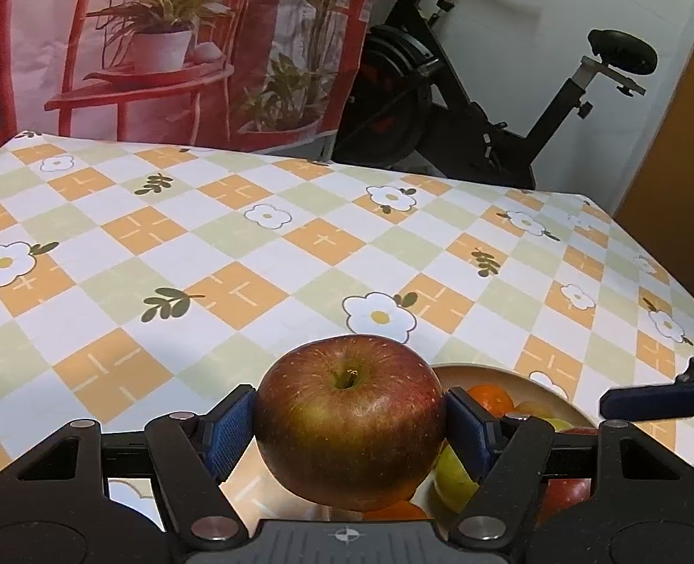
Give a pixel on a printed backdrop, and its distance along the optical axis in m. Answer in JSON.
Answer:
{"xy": [145, 28], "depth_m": 0.695}

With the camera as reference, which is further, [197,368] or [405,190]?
[405,190]

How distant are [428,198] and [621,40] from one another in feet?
2.794

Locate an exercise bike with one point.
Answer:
(478, 108)

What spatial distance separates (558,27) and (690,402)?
4.929 feet

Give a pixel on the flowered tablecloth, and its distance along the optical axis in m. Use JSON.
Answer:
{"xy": [235, 253], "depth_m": 0.359}

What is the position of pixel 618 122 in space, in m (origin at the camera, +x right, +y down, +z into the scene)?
(0.908, -0.538, 1.260)

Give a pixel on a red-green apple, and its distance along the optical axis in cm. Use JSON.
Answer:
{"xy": [351, 442], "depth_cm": 12.1}

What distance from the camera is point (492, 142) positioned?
3.644ft

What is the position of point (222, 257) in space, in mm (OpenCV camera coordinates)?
(-99, -20, 351)

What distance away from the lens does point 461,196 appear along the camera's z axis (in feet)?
1.835

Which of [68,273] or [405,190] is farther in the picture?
[405,190]

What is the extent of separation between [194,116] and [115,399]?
2.785 ft

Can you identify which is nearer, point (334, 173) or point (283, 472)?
point (283, 472)

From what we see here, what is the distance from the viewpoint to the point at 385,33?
4.268 ft

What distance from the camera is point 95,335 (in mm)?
259

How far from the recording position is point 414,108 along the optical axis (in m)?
1.370

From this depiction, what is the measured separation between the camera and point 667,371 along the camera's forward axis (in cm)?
36.6

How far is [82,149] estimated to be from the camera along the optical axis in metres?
0.446

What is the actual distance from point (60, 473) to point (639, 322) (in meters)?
0.517

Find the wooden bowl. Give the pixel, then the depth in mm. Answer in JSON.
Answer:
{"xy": [503, 376], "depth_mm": 280}

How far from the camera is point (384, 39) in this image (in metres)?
1.313
